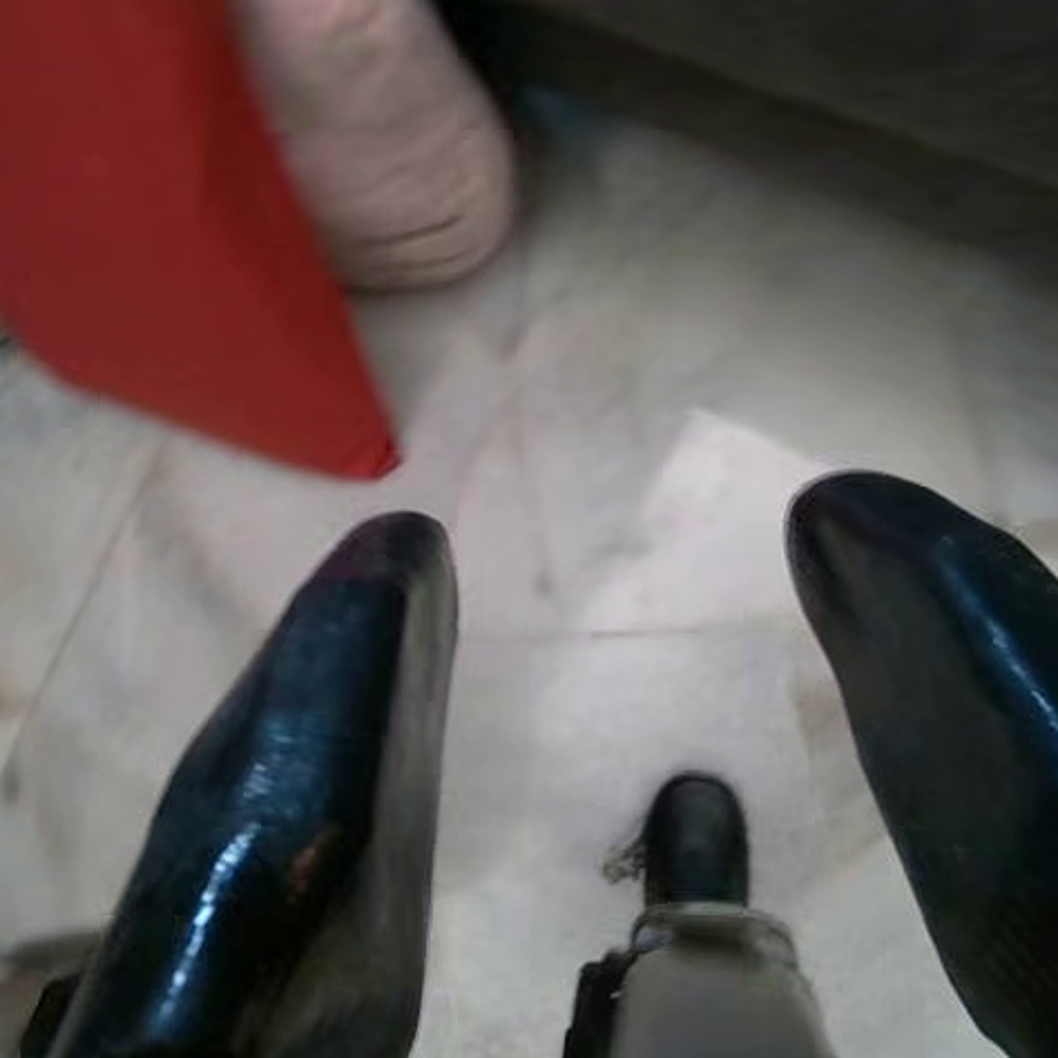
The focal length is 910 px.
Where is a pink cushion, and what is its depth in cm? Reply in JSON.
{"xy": [376, 141], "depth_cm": 51.5}
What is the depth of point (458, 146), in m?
0.555
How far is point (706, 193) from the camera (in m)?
0.780
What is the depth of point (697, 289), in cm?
75.1
